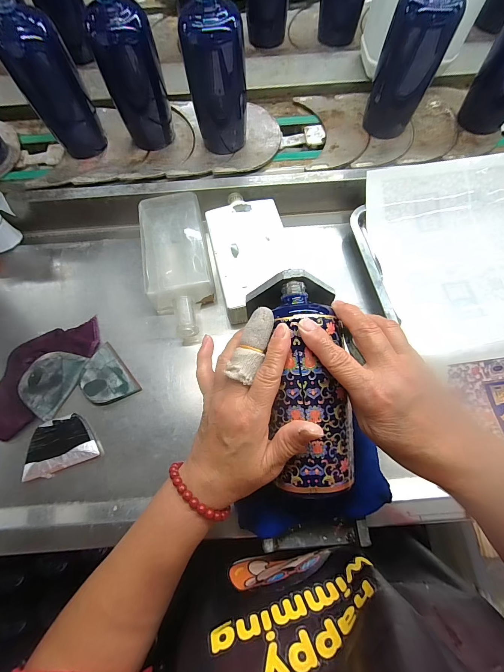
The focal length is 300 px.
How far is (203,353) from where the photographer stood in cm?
28.3

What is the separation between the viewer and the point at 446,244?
0.449 m

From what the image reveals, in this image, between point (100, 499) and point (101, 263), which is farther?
point (101, 263)

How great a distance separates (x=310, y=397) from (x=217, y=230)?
0.285 metres

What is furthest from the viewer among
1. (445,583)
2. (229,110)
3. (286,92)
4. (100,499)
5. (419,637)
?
(286,92)

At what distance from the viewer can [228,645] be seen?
0.209 meters

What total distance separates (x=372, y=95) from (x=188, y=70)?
0.291 m

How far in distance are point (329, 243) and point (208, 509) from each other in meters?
0.382

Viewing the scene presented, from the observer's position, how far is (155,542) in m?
0.241

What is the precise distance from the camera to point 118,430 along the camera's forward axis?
1.198 ft

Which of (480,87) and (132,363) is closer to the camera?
(132,363)

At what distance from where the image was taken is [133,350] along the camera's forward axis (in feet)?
1.328

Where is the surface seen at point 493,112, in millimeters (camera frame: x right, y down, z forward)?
(400, -371, 491)

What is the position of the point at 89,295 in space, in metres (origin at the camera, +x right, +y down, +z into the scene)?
(-0.245, -0.061, 0.446)

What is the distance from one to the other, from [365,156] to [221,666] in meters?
0.639

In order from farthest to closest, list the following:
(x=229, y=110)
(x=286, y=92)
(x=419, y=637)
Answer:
(x=286, y=92)
(x=229, y=110)
(x=419, y=637)

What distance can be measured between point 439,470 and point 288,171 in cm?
47.1

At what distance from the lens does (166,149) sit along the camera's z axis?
51.6 centimetres

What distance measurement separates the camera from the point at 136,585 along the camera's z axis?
23.5cm

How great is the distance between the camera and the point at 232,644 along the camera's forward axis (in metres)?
0.209

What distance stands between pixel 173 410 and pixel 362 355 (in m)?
0.242

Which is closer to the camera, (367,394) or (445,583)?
(367,394)

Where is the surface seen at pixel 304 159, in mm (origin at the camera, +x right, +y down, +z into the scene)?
(89, -300, 503)
